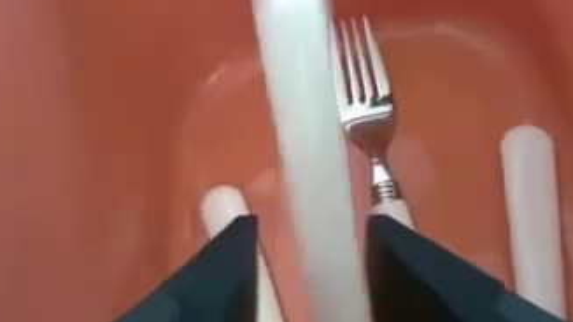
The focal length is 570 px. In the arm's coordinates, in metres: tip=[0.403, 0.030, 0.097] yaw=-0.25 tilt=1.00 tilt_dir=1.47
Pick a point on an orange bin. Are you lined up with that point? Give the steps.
Orange bin: at (102, 116)
Spot straight below the gripper: (312, 244)
Gap right in the image ≈ -0.078 m
Gap up in the image ≈ 0.078 m
Image right, in the arm's axes = (cos(yaw), sin(yaw)) = (cos(-0.25), sin(-0.25)) = (0.969, -0.247)
Image up, in the arm's axes = (-sin(yaw), cos(yaw)) = (0.247, 0.969)
Move = gap right · image right + gap up · image up = -0.078 · (0.969, -0.247) + 0.078 · (0.247, 0.969) = (-0.056, 0.095) m
New position = tip + move = (0.403, 0.030) + (-0.056, 0.095) = (0.347, 0.125) m
Distance to move = √((-0.056)² + 0.095²) = 0.110 m
Lined up (within 0.02 m)? 0.110 ≥ 0.02, so no
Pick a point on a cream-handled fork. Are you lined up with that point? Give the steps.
Cream-handled fork: at (367, 109)
Spot straight below the gripper: (312, 244)
Gap right in the image ≈ 0.015 m
Gap up in the image ≈ 0.098 m
Image right, in the arm's axes = (cos(yaw), sin(yaw)) = (cos(-0.25), sin(-0.25)) = (0.969, -0.247)
Image up, in the arm's axes = (-sin(yaw), cos(yaw)) = (0.247, 0.969)
Move = gap right · image right + gap up · image up = 0.015 · (0.969, -0.247) + 0.098 · (0.247, 0.969) = (0.039, 0.091) m
New position = tip + move = (0.403, 0.030) + (0.039, 0.091) = (0.442, 0.121) m
Distance to move = √(0.039² + 0.091²) = 0.099 m
Lined up (within 0.02 m)? 0.099 ≥ 0.02, so no
